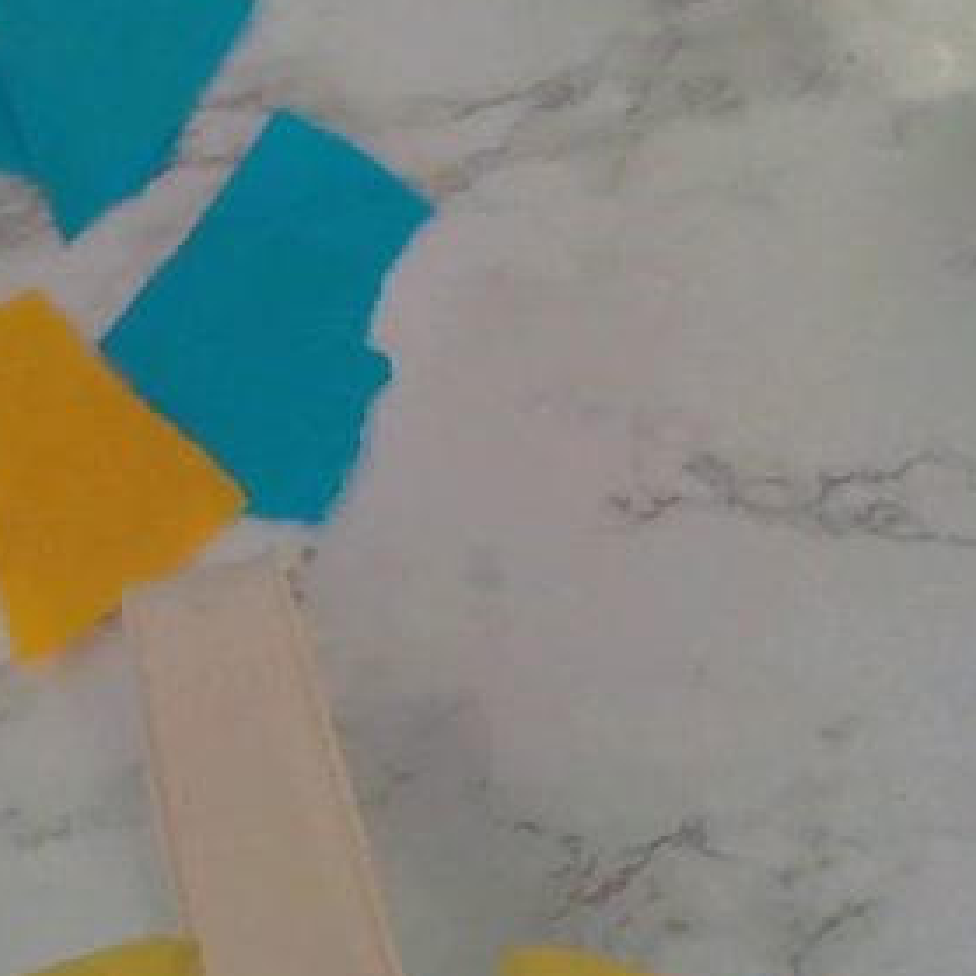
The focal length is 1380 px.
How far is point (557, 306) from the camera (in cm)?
30.7
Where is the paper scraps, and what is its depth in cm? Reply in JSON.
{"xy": [257, 313], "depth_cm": 30.1}
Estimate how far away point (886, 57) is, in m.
0.225
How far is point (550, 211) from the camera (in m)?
0.316
